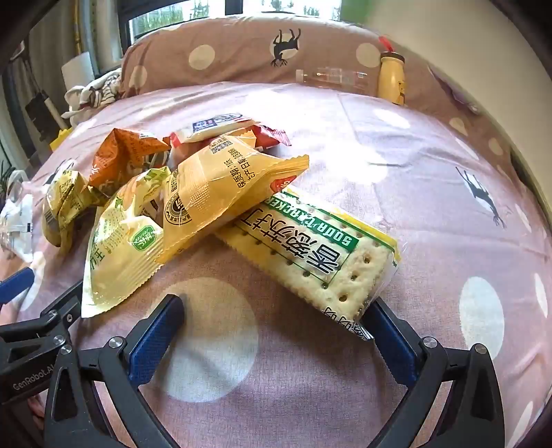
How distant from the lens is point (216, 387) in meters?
0.078

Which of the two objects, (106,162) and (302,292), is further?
(106,162)

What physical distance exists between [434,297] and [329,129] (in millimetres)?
207

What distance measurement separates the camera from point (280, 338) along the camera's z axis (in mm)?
94

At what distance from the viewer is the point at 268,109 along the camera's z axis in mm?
253

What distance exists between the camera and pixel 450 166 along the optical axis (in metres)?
0.202

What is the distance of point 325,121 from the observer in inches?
9.29

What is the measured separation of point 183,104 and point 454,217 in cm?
38.4

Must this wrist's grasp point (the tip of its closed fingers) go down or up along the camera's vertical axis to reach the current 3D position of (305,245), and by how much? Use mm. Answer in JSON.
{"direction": "up", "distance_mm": 32}

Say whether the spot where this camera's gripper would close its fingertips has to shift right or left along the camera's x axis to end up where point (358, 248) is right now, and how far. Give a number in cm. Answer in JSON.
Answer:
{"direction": "right", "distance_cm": 3.9}

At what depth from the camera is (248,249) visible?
107 mm

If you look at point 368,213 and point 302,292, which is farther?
point 368,213

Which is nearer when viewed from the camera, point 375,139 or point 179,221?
point 179,221

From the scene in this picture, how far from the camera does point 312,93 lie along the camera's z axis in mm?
312

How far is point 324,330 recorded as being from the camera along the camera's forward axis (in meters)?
0.097

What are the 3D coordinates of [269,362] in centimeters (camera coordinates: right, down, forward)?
(-0.2, 5.9, 8.7)

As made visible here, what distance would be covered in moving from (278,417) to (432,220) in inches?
7.06

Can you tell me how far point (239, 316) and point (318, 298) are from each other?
0.041m

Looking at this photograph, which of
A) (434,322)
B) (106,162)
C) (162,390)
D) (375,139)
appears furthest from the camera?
(375,139)

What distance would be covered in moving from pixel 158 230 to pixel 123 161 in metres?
0.090

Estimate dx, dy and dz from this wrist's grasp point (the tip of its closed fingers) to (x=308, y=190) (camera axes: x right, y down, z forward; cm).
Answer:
(2.5, -7.1, 2.8)

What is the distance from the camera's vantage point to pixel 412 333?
0.067 metres

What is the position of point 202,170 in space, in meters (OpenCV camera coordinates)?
(-0.038, -0.034, 0.103)

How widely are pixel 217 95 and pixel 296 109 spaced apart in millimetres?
138

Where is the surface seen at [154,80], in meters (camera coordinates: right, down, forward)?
(-0.315, -0.408, 0.376)

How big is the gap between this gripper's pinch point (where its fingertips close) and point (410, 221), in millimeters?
117

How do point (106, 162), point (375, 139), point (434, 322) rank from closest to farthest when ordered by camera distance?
point (434, 322), point (106, 162), point (375, 139)
